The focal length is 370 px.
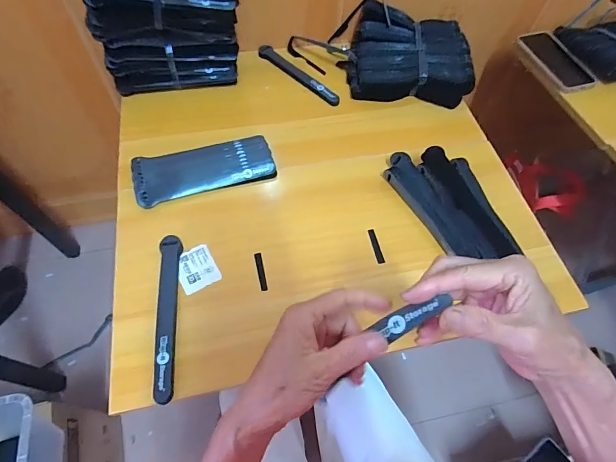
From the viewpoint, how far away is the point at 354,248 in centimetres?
51.5

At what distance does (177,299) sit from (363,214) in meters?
0.278

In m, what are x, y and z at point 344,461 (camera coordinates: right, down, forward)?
(0.048, 0.305, 0.492)

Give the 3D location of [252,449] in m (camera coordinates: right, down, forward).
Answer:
(-0.038, 0.149, 0.254)

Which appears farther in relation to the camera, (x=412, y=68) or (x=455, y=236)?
(x=412, y=68)

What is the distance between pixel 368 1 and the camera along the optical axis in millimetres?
667

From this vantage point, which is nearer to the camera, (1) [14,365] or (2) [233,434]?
(2) [233,434]

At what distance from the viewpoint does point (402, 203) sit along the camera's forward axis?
0.550m

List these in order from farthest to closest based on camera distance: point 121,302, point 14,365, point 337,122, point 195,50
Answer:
1. point 14,365
2. point 337,122
3. point 195,50
4. point 121,302

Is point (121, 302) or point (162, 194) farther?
point (162, 194)

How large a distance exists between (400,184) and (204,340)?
0.344 meters

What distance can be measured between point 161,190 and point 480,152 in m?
0.516

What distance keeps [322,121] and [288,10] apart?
0.229m

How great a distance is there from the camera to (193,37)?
58.7 cm

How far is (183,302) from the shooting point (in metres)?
0.462

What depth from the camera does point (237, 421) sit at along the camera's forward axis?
24.9cm

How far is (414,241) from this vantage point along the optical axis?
1.704 ft

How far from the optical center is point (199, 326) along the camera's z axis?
1.480ft

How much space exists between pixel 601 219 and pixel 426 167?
2.249 ft

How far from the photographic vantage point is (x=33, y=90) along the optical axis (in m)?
0.752

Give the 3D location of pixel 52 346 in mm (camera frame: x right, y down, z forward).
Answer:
(-646, 291, 938)

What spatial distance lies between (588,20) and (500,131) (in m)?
0.293

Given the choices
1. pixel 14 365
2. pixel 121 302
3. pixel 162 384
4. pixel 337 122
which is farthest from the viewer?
pixel 14 365
